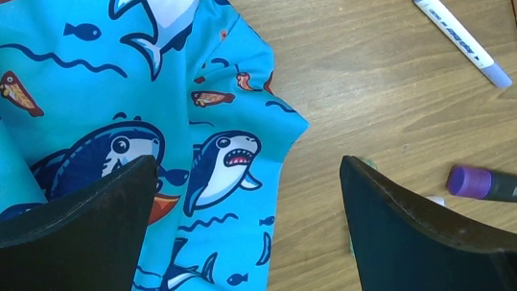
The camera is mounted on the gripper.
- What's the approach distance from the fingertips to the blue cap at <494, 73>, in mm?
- 140mm
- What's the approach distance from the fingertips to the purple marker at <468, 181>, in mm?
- 78mm
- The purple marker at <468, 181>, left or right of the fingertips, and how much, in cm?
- right 17.9cm
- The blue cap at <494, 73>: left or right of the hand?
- right
